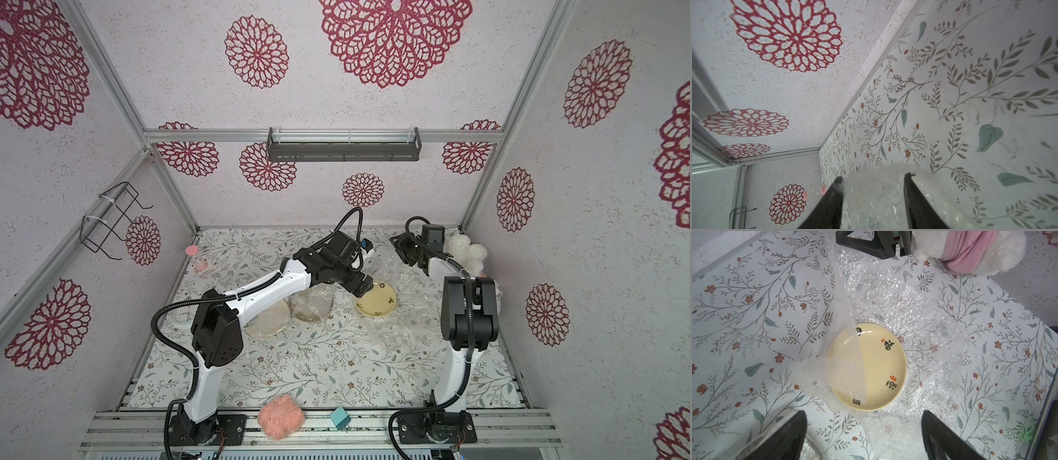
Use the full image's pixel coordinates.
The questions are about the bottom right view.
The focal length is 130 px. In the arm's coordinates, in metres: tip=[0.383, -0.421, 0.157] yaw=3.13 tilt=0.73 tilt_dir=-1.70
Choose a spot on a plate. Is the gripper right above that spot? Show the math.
Plate: at (882, 367)
Spot straight below the gripper: (858, 394)
Offset right in the picture ~ 0.046 m
Offset up in the picture ~ 0.047 m
Picture right, in the arm's axes = (cos(yaw), sin(yaw)) = (cos(3.13), sin(3.13)) = (-1.000, 0.012)
Picture up, in the arm's axes = (-sin(yaw), cos(yaw)) = (-0.012, -1.000)
Move = offset right * picture right + offset up * picture up = 0.046 * (-1.000, 0.012) + 0.047 * (-0.012, -1.000) = (-0.047, -0.046) m
Goal = tip + move = (0.383, -0.421) + (-0.047, -0.046) = (0.336, -0.467) m
Distance to move = sqrt((-0.047)**2 + (-0.046)**2) = 0.066 m
Lined up (within 0.02 m)? 0.066 >= 0.02, so no
